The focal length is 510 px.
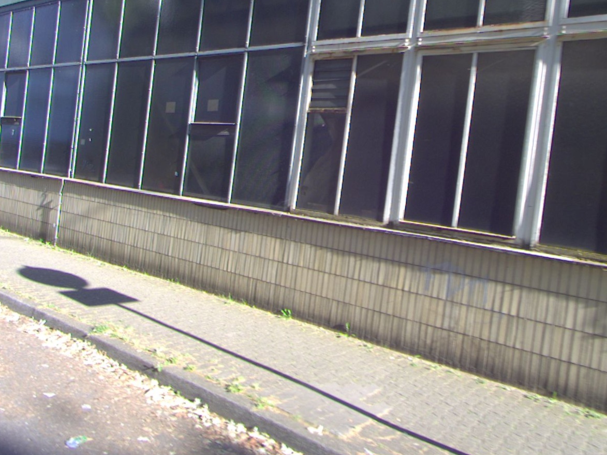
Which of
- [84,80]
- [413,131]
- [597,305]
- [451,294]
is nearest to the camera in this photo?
[597,305]

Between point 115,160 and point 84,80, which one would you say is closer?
point 115,160

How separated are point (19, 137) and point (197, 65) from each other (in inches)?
201

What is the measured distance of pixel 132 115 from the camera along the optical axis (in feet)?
26.3

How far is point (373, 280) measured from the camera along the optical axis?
5139 mm

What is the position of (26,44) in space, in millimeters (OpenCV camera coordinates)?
(-5316, -3402, 10258)

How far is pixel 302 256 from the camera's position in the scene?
575 cm

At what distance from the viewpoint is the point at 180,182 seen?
7227mm

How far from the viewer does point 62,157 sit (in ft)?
30.9

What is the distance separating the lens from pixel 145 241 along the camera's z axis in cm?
756

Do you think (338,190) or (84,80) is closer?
(338,190)

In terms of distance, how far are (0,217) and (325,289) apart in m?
7.95

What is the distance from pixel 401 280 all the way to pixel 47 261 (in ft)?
17.9

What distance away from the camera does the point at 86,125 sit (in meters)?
8.82

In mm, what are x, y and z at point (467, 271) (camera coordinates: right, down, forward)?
(1480, 378, 4512)

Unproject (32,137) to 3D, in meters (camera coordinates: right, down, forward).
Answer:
(-5.07, -1.64, 10.03)

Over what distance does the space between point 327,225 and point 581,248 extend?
248 cm

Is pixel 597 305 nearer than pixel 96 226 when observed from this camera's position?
Yes

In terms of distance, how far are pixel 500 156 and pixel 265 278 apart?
640 centimetres

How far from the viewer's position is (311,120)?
6.18 meters

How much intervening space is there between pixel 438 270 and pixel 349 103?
78.5 inches

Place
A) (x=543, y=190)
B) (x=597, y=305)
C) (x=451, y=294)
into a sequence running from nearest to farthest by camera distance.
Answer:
(x=597, y=305)
(x=543, y=190)
(x=451, y=294)

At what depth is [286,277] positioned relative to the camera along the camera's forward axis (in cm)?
587
